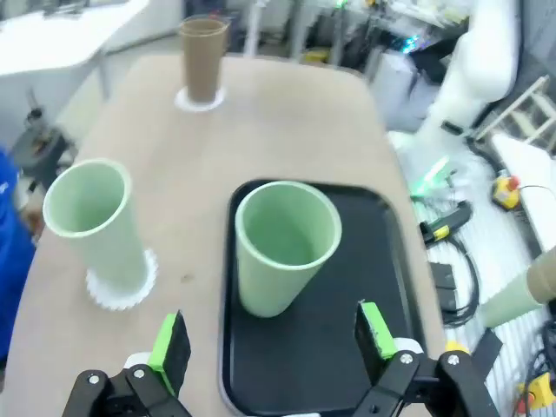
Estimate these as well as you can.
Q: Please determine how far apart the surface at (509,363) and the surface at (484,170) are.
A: 612 mm.
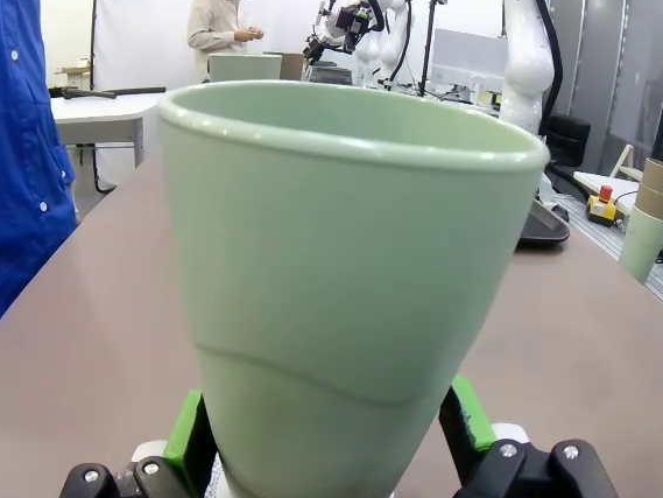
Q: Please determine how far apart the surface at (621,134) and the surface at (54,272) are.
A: 3764 mm.
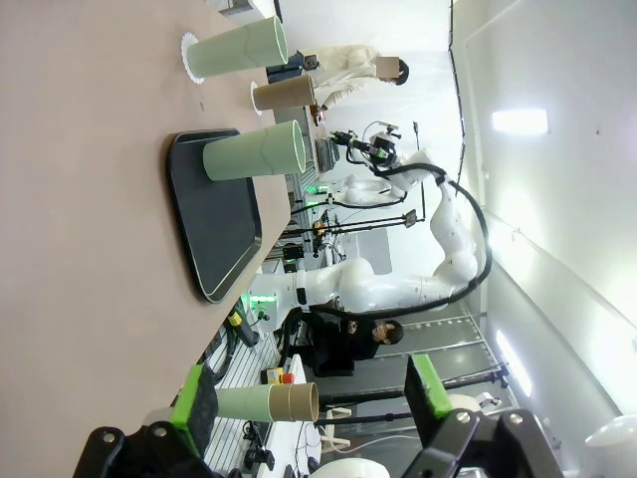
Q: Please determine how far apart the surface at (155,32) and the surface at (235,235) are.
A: 389 mm.
